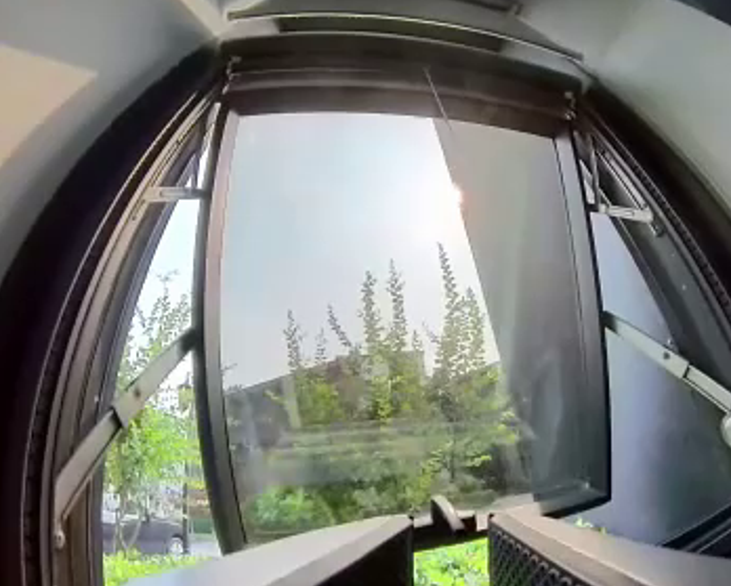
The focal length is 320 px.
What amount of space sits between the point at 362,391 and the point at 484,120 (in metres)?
0.577

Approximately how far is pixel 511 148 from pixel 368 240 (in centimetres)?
36.3

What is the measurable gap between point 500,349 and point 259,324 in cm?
40.0

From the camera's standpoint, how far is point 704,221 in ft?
0.928

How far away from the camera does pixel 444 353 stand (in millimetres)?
503

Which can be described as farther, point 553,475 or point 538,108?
point 538,108

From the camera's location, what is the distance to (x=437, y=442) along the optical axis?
0.469 meters

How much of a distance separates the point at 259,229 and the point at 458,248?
0.335 metres

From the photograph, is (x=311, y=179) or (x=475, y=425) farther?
(x=311, y=179)

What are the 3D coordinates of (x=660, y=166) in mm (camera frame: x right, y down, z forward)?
(442, -232, 362)

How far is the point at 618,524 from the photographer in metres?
0.423

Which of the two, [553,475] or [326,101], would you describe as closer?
[553,475]

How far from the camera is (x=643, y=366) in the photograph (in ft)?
1.354

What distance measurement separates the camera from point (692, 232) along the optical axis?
11.14 inches

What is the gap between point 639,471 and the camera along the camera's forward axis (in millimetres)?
400

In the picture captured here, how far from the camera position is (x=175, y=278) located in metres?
0.459

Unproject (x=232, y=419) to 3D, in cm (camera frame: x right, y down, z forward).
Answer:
(-21.5, 18.5, 47.6)
